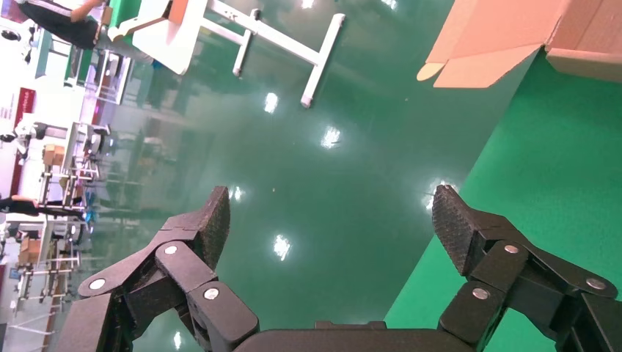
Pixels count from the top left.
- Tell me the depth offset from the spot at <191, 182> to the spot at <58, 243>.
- 135 cm
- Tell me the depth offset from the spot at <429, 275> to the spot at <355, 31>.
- 120 cm
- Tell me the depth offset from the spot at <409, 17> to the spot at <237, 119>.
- 100 cm
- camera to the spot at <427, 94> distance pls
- 125 cm
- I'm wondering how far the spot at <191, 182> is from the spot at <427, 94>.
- 220 cm
